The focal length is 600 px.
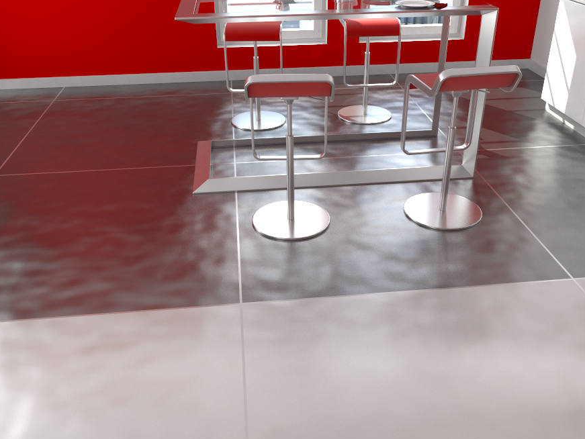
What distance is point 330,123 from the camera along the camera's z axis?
4.48 metres

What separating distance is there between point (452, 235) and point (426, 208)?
0.92ft

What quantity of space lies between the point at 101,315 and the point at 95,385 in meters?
0.41

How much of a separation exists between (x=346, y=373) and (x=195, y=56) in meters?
3.92

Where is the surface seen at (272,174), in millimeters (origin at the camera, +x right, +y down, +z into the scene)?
(-125, -283, 3706)

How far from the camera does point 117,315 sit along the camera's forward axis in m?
2.51

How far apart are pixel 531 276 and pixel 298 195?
1.34 m

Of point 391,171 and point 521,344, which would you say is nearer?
point 521,344

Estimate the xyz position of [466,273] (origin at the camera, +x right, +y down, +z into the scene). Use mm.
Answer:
(801, 248, 2742)

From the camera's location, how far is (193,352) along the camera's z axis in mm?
2310

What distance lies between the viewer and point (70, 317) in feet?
8.22

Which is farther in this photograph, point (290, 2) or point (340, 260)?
point (290, 2)

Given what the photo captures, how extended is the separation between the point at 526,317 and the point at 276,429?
116cm

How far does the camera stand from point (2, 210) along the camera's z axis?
333 cm

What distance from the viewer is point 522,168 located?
12.3 ft

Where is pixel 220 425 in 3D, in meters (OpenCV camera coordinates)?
(-0.24, 0.69, 2.00)

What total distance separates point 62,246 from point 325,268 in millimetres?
1322

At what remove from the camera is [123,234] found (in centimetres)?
309

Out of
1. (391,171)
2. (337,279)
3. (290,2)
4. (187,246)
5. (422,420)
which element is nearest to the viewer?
(422,420)

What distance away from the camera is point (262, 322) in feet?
8.06

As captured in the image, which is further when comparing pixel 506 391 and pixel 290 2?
pixel 290 2

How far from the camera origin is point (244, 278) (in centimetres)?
273

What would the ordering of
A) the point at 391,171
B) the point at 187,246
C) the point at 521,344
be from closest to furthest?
the point at 521,344, the point at 187,246, the point at 391,171
